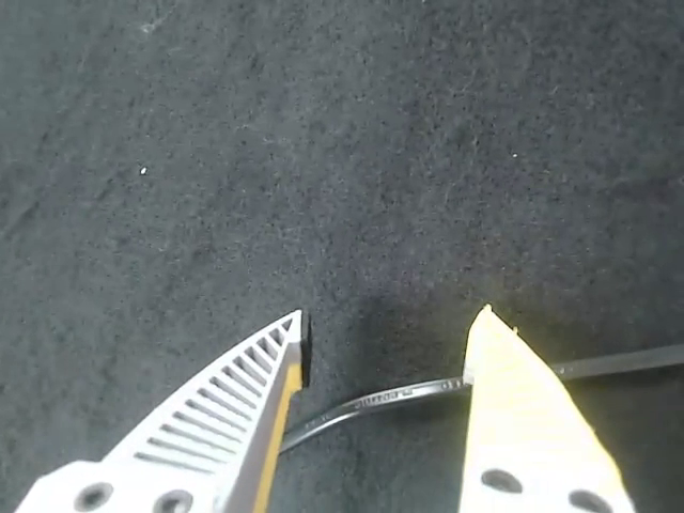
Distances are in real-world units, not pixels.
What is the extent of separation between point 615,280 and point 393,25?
0.097m

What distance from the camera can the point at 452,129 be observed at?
0.466ft

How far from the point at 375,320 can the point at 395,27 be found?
0.294 feet

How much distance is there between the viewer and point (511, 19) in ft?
0.466

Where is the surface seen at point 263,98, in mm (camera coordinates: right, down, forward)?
(-22, -49, 158)

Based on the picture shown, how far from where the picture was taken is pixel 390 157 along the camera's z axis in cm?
14.5

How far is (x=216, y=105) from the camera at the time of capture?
0.529 ft

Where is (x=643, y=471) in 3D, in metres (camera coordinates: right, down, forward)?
(0.078, 0.055, 0.121)

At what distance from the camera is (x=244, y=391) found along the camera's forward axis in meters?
0.097

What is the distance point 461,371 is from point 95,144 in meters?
0.142

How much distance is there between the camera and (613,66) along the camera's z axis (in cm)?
13.4

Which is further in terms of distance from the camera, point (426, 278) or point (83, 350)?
point (83, 350)

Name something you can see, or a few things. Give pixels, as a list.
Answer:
- thin black cord (363, 403)

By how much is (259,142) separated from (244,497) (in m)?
0.108

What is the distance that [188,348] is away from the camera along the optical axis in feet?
0.503

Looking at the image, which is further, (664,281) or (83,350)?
(83,350)

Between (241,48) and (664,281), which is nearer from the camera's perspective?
(664,281)

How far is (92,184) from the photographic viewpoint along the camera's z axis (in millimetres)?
169
